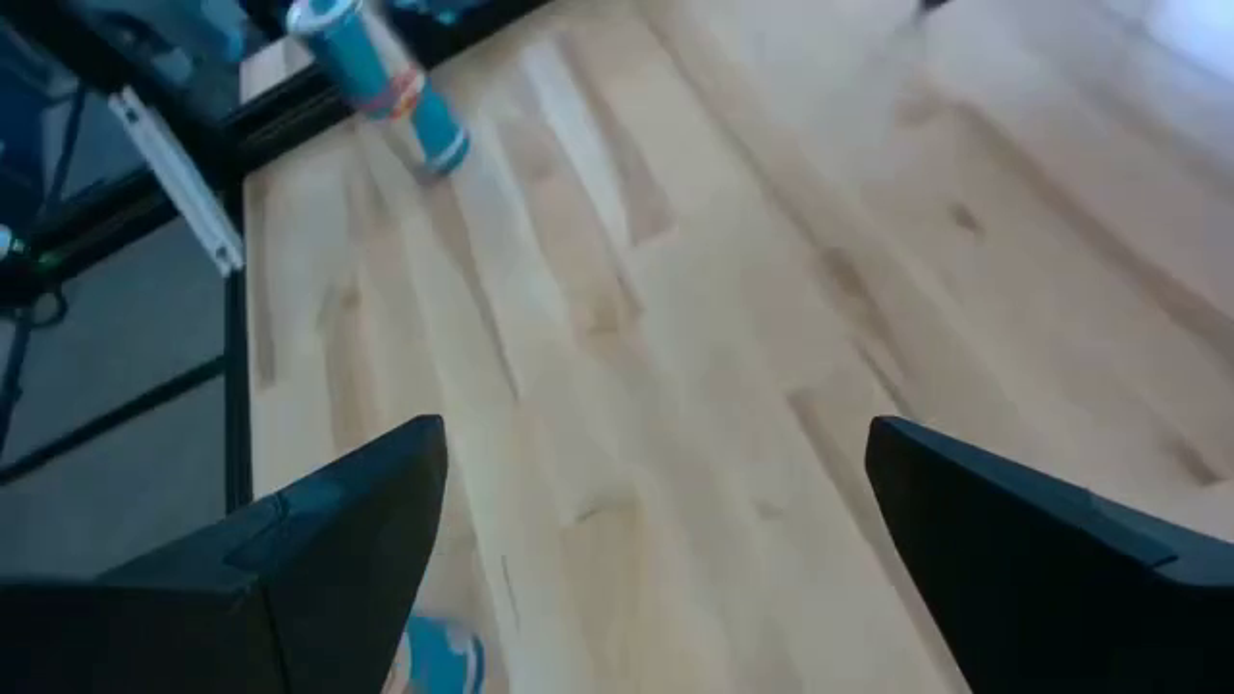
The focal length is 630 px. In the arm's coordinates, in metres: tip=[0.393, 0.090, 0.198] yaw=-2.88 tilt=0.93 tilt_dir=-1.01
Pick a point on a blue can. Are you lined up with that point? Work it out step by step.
Blue can: pixel (344, 35)
Spot straight below the gripper: (807, 599)
Error right in the image ≈ -0.206 m
Error up in the image ≈ 0.306 m
Image right, in the arm's axes = (cos(yaw), sin(yaw)) = (cos(-2.88), sin(-2.88)) = (-0.966, -0.259)
Image up, in the arm's axes = (-sin(yaw), cos(yaw)) = (0.259, -0.966)
Move = error right × image right + error up × image up = -0.206 × (-0.966, -0.259) + 0.306 × (0.259, -0.966) = (0.278, -0.242) m
New position = tip + move = (0.393, 0.090) + (0.278, -0.242) = (0.671, -0.152) m
Distance to move = √(0.278² + (-0.242)²) = 0.369 m
Lined up (within 0.02 m)? 0.369 ≥ 0.02, so no
